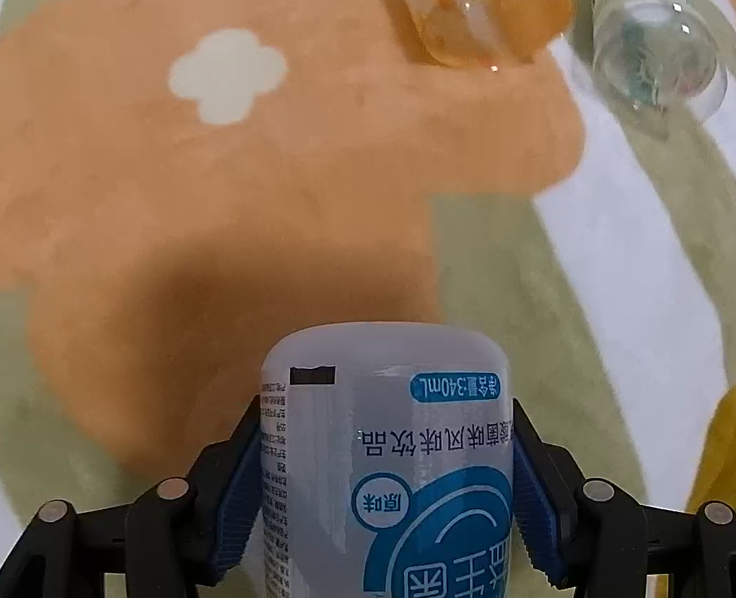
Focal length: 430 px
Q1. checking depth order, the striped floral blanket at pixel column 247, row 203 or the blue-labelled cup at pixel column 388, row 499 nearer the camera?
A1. Comparing the striped floral blanket at pixel column 247, row 203 with the blue-labelled cup at pixel column 388, row 499, the nearer to the camera is the blue-labelled cup.

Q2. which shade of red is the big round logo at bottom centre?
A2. Not red, it's blue.

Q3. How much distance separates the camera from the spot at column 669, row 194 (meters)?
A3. The spot at column 669, row 194 sits 0.153 m from the camera.

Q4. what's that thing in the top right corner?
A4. It's a clear, see-through container with a rounded end.

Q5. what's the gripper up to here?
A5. It's gripping a plastic drink bottle over a patterned blanket.

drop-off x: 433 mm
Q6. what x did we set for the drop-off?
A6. The drop-off x is 433 mm.

